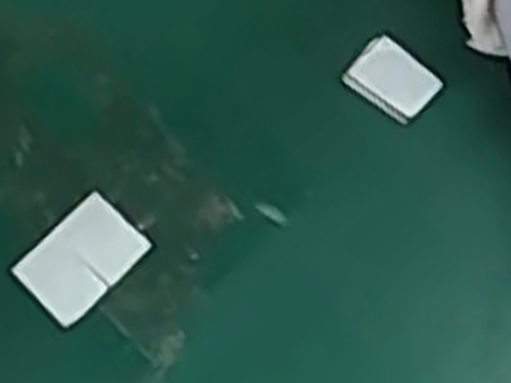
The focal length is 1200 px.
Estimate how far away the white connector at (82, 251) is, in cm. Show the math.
Edge pixels: (38, 301), (126, 218)
True size ≈ 2.1 cm
Size in the image = √((126 − 38)² + (301 − 218)²) = 121 px
Distance = focal length × true size ÷ size in the image = 1200 × 2.1 ÷ 121 = 20.8 cm
